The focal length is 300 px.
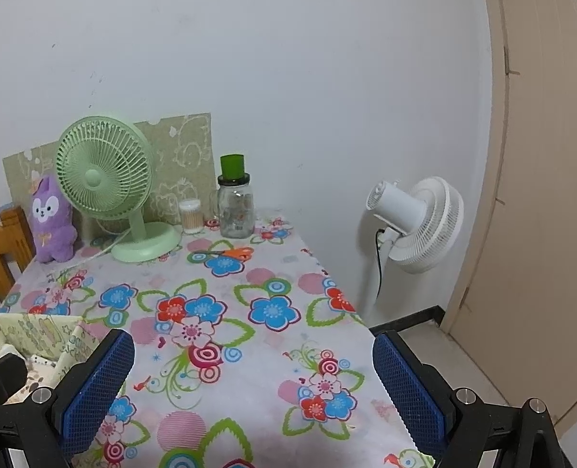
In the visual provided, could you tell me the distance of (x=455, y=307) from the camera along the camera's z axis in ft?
4.09

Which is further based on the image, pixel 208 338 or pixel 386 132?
pixel 386 132

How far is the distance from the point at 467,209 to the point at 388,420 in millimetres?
1102

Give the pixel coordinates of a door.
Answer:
[567,161]

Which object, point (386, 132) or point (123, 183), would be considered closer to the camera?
point (123, 183)

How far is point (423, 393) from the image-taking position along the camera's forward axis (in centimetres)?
7.2

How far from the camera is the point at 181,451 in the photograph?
0.23 meters

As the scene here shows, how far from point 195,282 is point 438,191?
65.6 centimetres

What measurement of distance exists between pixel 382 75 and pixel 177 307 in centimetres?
81.0

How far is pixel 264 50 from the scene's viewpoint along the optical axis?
63.1cm

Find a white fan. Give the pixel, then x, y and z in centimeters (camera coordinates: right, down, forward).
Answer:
(418, 218), at (35.8, -4.4, 75.4)

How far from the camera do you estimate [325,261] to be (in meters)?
0.97

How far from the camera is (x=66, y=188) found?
0.46m

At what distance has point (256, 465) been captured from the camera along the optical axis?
230mm

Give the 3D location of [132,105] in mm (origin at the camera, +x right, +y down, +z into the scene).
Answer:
(-362, -317, 586)

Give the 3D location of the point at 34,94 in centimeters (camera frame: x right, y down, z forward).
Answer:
(-61.0, -36.8, 46.5)

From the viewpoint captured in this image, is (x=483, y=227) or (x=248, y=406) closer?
(x=248, y=406)

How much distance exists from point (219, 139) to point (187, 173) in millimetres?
119

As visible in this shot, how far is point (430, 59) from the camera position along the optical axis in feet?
2.51
